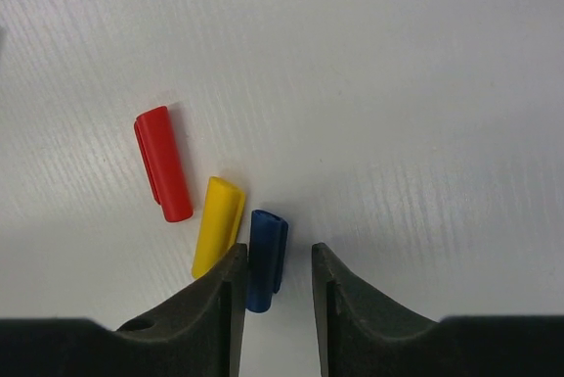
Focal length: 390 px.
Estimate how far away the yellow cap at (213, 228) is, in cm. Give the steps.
Physical size: about 1.5 cm
Opposite edges: (200, 226), (238, 233)
Apparent size = sqrt((238 - 200)^2 + (233 - 226)^2) = 39 px
Depth = focal length * physical size / apparent size = 390 * 1.5 / 39 = 15.0 cm
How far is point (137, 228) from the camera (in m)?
0.15
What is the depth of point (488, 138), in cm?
14.1
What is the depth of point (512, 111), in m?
0.14
